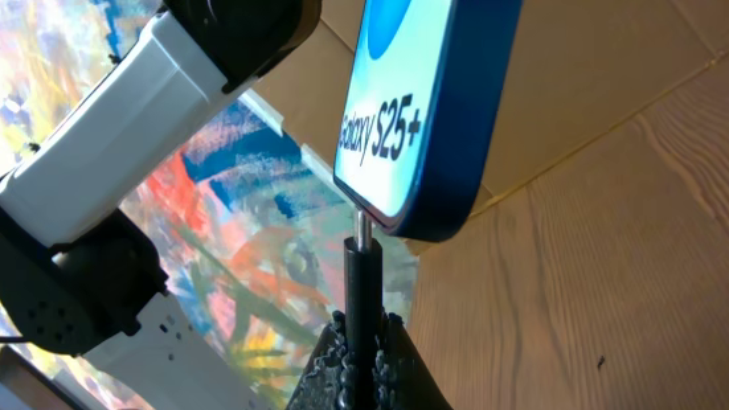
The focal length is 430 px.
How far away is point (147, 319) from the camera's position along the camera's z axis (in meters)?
0.325

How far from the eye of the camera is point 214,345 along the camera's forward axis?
1230mm

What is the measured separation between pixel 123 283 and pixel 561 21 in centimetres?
67.2

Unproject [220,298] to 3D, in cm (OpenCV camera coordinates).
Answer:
(-38.7, 25.0, 114.2)

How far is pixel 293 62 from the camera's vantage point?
0.781 metres

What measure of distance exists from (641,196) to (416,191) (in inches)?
23.63

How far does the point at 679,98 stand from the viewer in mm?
634

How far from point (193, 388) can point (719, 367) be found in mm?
414

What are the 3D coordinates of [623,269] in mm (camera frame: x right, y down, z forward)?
(287, 71, 482)

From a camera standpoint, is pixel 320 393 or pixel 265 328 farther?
pixel 265 328

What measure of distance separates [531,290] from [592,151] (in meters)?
0.283

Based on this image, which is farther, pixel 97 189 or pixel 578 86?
pixel 578 86

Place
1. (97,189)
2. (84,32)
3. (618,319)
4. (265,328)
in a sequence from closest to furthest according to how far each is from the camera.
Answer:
(97,189), (618,319), (84,32), (265,328)

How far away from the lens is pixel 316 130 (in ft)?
2.736

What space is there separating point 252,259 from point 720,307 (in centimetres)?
89.6

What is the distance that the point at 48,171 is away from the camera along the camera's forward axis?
10.18 inches

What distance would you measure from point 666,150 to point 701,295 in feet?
0.836

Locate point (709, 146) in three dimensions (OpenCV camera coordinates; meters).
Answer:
(0.412, -0.071, 0.520)

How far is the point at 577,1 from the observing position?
633mm

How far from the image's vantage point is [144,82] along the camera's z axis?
0.758 ft

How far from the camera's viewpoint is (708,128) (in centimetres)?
54.5

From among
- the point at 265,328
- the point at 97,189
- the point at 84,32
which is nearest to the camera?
the point at 97,189

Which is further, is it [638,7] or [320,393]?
[638,7]
